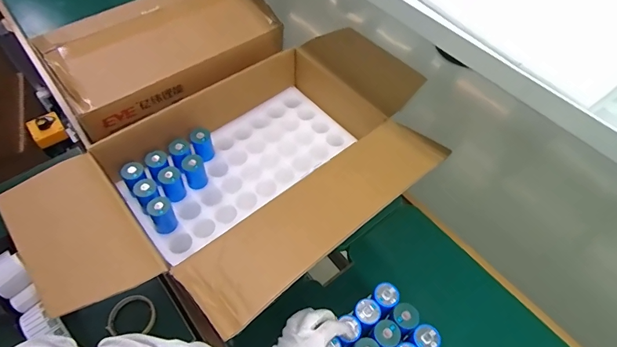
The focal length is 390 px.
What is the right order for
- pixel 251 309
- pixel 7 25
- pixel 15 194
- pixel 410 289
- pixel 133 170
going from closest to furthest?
1. pixel 251 309
2. pixel 15 194
3. pixel 133 170
4. pixel 410 289
5. pixel 7 25

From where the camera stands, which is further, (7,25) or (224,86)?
(7,25)

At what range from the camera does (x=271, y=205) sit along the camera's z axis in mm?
618

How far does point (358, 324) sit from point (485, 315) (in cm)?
34.2

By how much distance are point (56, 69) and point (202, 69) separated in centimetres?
27.8

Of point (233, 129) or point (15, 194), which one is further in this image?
point (233, 129)

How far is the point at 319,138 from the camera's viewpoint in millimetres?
868

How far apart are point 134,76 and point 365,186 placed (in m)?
0.588

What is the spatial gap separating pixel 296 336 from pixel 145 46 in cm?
66.4

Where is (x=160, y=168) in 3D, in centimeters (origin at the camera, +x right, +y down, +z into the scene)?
(-27.5, -0.9, 72.4)

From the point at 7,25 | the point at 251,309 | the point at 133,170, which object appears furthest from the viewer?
the point at 7,25

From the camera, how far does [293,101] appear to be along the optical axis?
91.0 cm

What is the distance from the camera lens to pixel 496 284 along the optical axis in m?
0.812

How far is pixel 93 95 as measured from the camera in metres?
0.831

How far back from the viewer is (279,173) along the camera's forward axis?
0.821m

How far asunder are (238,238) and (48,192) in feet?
1.093

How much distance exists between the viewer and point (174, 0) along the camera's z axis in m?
0.909

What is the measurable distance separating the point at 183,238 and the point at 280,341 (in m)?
0.280

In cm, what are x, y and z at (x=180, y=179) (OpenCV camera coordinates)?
(-25.2, 1.2, 76.3)

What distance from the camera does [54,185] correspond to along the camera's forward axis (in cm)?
63.9

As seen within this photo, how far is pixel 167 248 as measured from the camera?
0.706m

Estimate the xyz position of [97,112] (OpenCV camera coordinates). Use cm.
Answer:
(-40.6, -11.6, 74.5)

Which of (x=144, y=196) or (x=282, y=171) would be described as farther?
(x=282, y=171)
